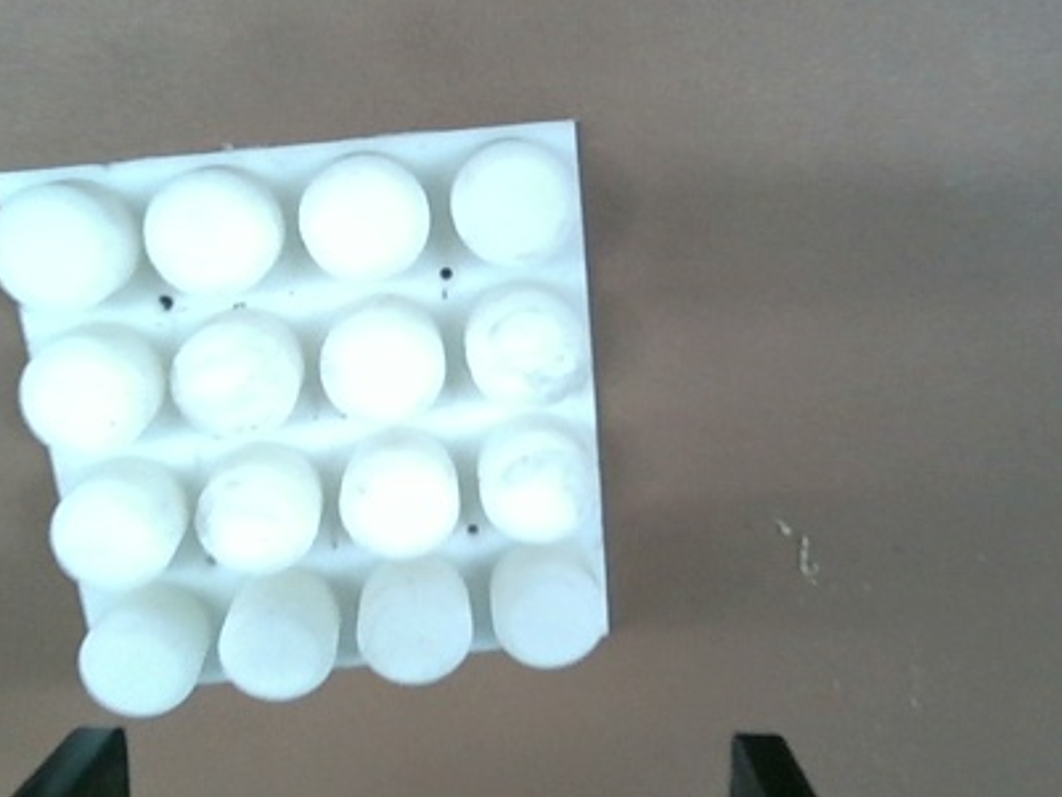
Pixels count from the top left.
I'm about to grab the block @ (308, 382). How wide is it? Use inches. Close to 4.8in.
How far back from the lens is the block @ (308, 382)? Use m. Close to 0.238m.
